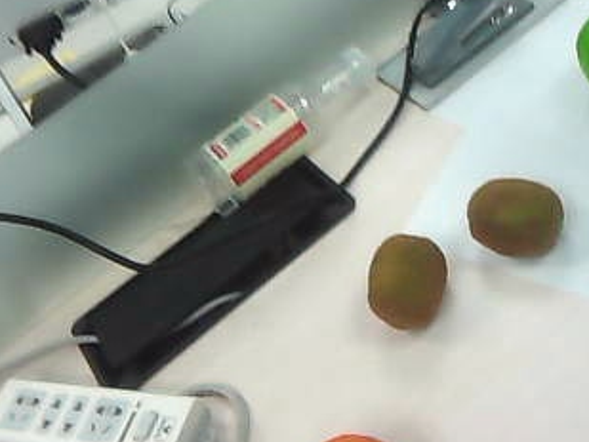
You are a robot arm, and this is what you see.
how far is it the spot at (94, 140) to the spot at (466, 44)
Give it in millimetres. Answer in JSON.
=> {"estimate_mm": 354}
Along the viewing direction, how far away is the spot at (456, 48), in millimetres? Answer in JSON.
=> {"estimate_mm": 802}
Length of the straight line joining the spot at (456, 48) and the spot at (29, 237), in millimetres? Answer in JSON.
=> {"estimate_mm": 426}
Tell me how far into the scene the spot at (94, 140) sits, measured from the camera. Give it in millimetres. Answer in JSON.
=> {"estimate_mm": 761}
